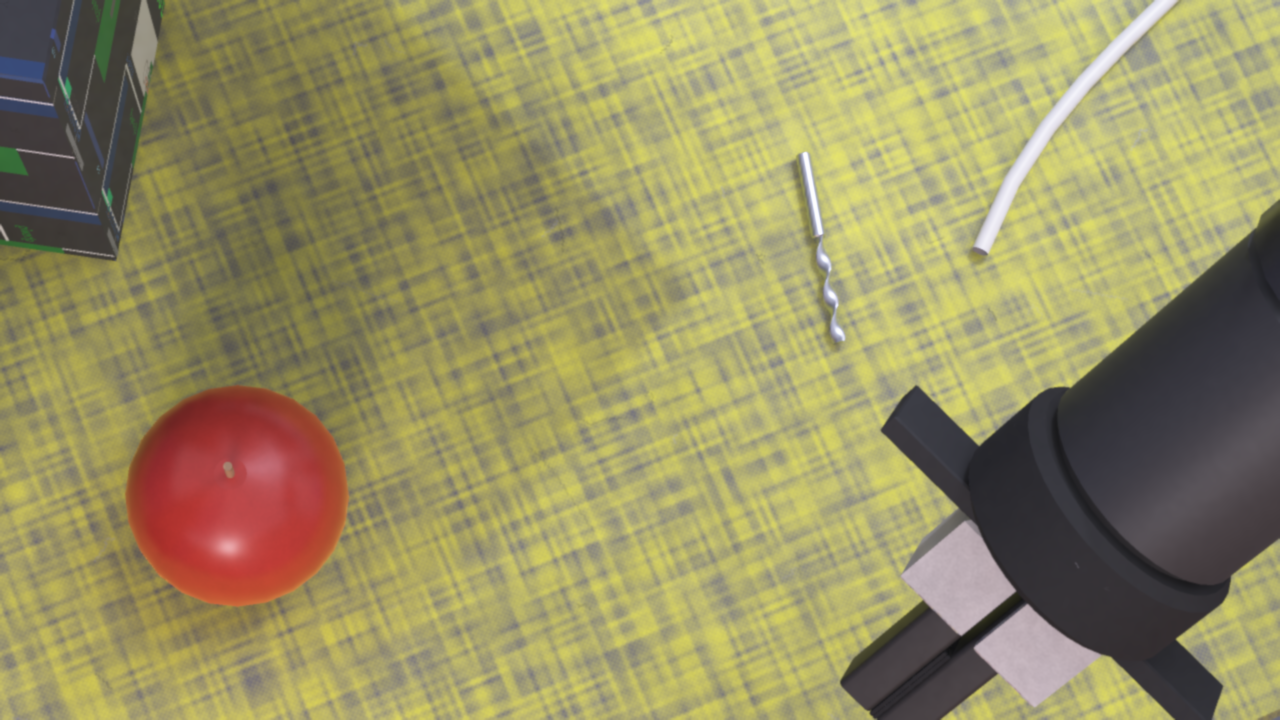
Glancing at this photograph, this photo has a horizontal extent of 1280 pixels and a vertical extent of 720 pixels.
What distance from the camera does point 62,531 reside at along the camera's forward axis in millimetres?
818

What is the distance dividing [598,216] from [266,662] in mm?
177

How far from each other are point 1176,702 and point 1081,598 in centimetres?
4.7

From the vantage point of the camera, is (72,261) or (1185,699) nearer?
(1185,699)

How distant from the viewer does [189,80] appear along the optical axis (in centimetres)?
85.8

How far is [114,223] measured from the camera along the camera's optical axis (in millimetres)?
826

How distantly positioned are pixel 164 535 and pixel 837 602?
8.26 inches

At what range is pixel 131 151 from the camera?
83.9cm

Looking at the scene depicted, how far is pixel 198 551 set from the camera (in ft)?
2.515

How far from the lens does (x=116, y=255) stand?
2.751 feet

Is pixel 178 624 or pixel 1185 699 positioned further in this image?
pixel 178 624

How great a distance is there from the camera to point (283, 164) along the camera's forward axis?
0.853 metres

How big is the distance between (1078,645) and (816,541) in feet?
0.688

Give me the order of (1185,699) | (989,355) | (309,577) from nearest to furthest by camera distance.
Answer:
1. (1185,699)
2. (309,577)
3. (989,355)

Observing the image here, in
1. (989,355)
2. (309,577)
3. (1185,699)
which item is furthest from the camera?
(989,355)

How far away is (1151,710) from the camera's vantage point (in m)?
0.829

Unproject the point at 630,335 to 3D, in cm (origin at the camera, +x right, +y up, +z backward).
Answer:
(-0.3, 0.8, -84.7)

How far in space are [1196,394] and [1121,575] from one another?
0.046 m

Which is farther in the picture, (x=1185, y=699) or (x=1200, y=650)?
(x=1200, y=650)

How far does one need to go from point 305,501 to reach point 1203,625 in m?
0.285

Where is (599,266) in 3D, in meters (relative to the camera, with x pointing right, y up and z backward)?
(-0.013, 0.030, -0.852)

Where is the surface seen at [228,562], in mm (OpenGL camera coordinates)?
(-119, -58, -767)

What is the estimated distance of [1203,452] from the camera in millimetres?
580
